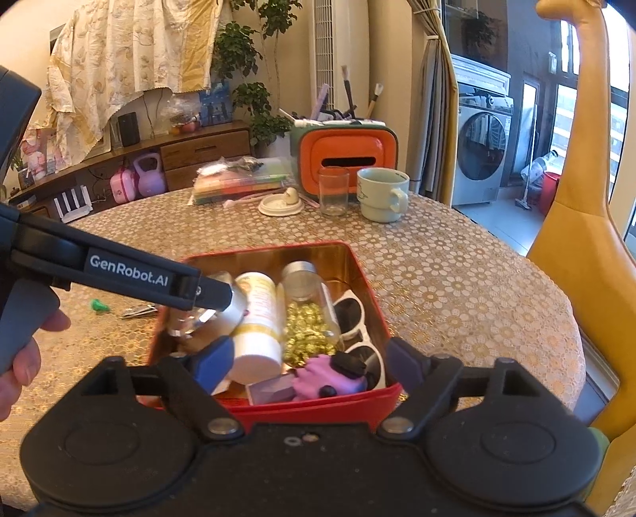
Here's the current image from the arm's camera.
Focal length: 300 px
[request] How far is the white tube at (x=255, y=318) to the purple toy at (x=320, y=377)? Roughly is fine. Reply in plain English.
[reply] It's about 0.08 m.
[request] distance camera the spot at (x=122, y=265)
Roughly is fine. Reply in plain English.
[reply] Depth: 0.10 m.
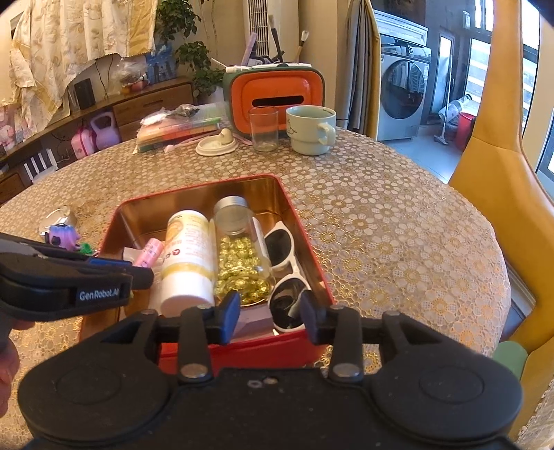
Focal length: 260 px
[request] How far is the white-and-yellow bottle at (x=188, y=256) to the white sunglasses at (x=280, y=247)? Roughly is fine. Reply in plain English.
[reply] It's about 0.08 m.
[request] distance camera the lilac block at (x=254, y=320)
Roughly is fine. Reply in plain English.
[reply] Depth: 0.19 m.
